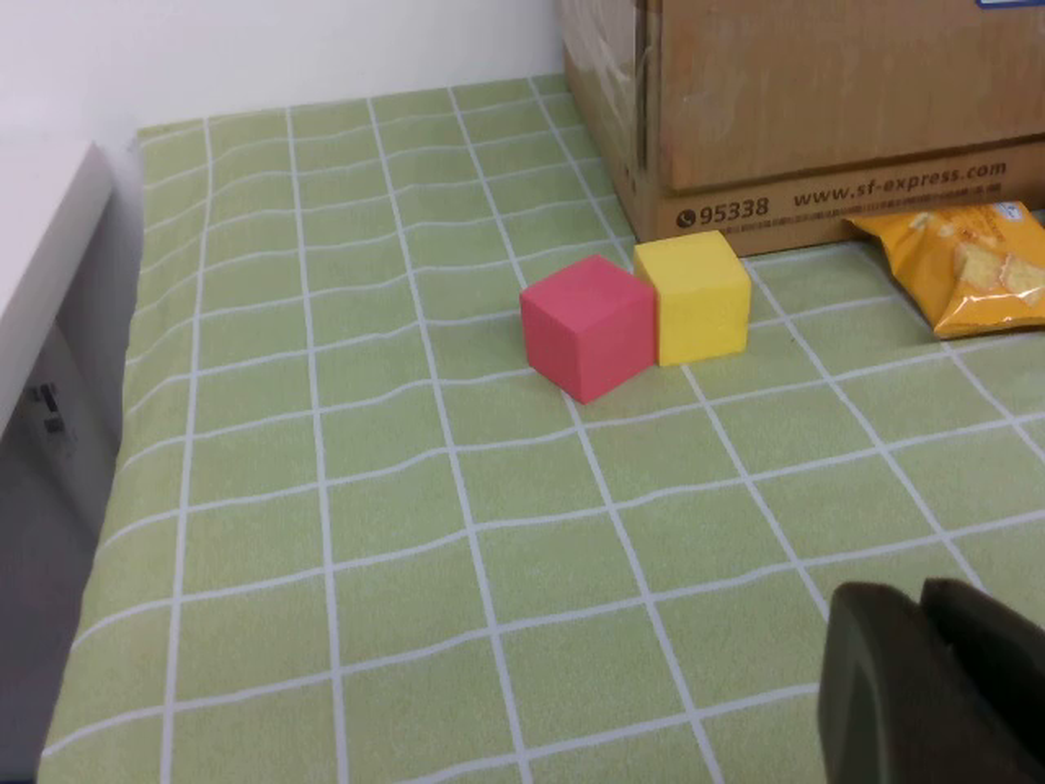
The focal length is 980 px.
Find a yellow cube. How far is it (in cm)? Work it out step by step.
Location: (694, 270)
Endpoints: (685, 236), (710, 356)
Span in pixels = √((710 − 685)² + (356 − 236)²) = 123 px
Actual span ≈ 4.8 cm
Depth = focal length × actual span ÷ span in pixels = 980 × 4.8 ÷ 123 = 38.2 cm
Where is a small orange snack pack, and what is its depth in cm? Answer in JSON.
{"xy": [970, 262], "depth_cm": 37.6}
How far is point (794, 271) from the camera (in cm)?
42.6
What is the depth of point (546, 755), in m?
0.267
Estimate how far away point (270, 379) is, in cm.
40.1
